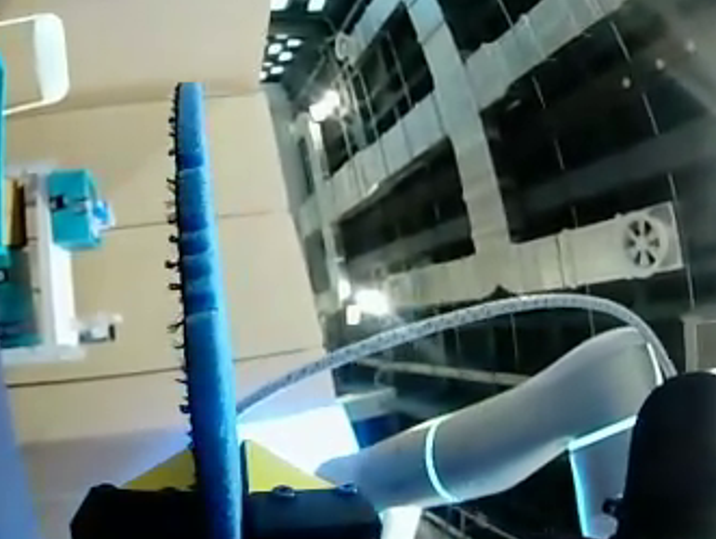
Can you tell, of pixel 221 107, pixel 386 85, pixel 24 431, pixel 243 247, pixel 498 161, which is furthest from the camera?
pixel 386 85

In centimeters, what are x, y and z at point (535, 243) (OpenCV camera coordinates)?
(176.4, -24.2, 426.5)

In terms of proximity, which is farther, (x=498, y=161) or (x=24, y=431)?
(x=498, y=161)

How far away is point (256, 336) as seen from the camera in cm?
222.5

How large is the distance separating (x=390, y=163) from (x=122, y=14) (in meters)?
4.192

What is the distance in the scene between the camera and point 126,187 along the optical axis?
2203 millimetres

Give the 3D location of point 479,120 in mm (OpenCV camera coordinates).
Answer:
(1342, -1524, 4552)

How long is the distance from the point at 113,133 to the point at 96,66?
472 millimetres

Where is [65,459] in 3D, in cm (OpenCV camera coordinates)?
(-129.0, 91.0, 166.5)

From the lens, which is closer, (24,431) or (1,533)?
(1,533)

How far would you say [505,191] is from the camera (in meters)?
4.538

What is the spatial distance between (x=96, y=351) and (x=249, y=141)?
58.65 inches

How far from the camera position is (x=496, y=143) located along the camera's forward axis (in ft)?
14.965

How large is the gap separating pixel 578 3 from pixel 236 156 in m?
3.347

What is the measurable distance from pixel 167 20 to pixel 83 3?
489 mm

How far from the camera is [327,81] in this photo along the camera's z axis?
6.413 metres

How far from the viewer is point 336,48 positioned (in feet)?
19.948

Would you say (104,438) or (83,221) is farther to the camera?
(104,438)

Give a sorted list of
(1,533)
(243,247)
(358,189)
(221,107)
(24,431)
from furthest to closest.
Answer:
1. (358,189)
2. (221,107)
3. (243,247)
4. (24,431)
5. (1,533)

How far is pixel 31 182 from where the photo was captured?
1.447 metres

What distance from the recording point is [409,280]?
587.5cm

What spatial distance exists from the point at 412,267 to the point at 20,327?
485.3cm

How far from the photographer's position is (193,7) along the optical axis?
81.38 inches
